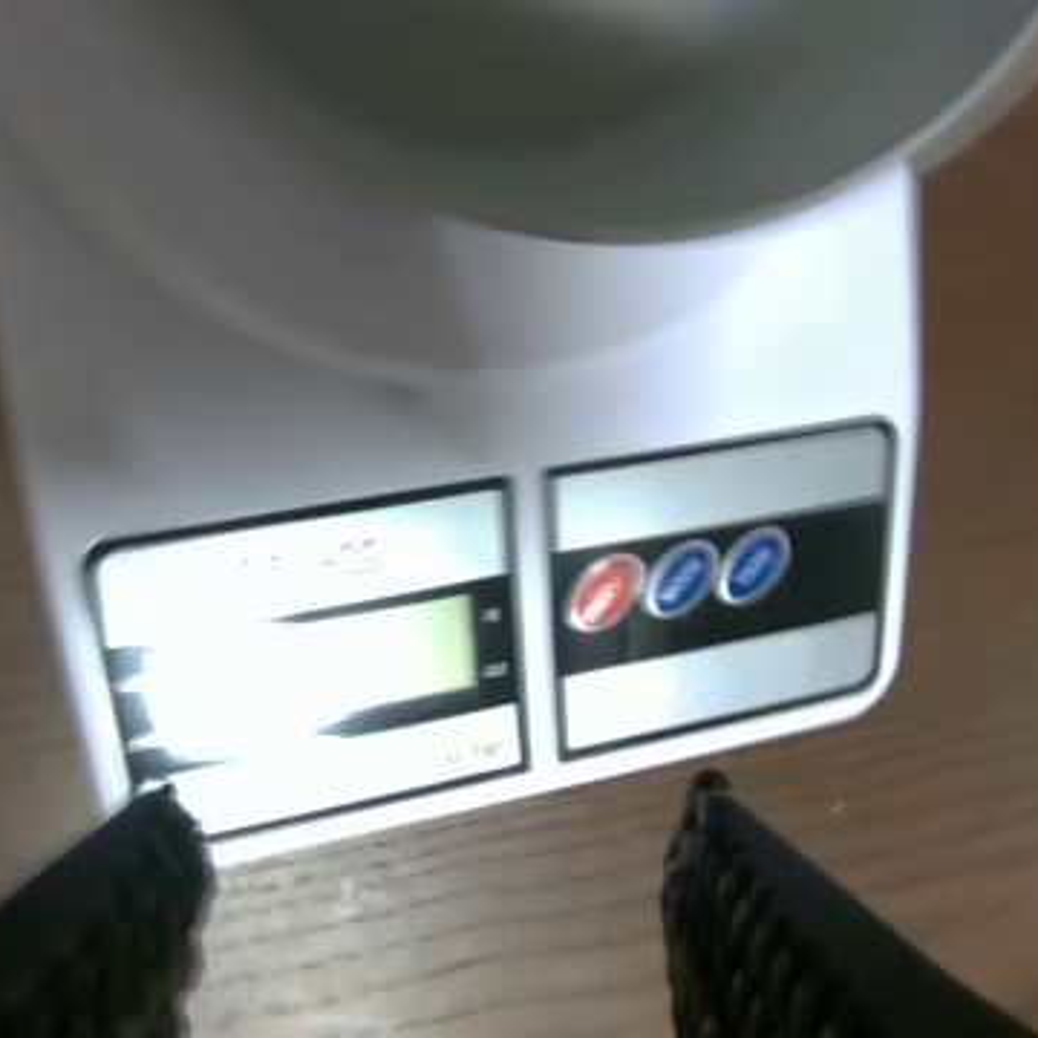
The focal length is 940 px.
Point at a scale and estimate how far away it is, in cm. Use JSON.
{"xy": [468, 474], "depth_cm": 15.1}
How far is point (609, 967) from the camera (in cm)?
20.0
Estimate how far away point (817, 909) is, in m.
0.07
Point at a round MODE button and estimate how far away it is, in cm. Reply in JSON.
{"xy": [756, 563], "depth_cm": 16.9}
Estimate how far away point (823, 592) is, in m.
0.17
